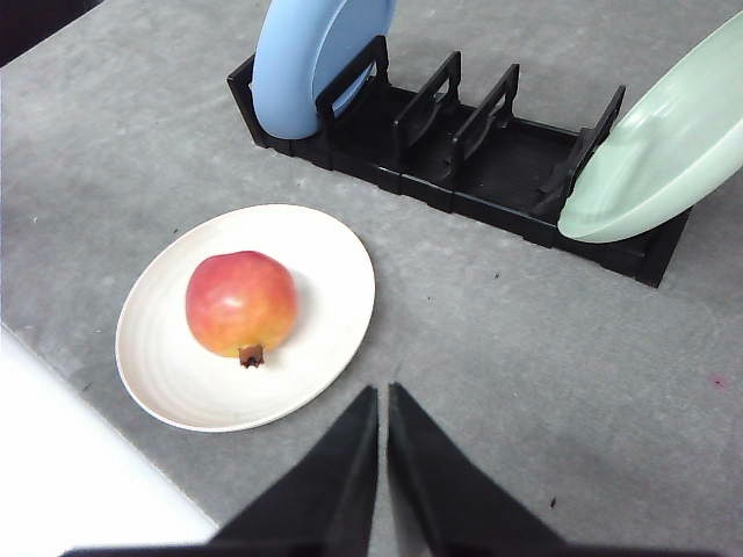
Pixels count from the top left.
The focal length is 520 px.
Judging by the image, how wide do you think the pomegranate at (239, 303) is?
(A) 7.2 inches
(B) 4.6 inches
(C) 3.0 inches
C
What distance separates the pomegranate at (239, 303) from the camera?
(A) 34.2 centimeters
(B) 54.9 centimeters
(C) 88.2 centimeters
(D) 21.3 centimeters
A
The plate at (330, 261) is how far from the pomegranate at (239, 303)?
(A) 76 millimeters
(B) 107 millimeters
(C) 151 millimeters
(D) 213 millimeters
B
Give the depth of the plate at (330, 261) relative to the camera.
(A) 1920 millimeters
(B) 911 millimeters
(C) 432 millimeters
C
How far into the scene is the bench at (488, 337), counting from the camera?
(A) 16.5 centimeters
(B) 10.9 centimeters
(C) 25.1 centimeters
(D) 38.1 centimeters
D
